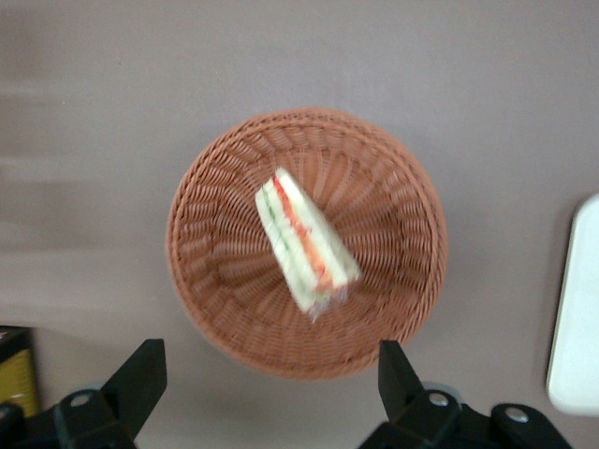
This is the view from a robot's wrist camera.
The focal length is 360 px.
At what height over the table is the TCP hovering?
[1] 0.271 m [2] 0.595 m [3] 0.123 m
1
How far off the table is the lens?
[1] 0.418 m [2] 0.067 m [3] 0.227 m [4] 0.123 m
1
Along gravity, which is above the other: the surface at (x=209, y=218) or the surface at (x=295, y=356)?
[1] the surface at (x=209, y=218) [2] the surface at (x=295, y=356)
2
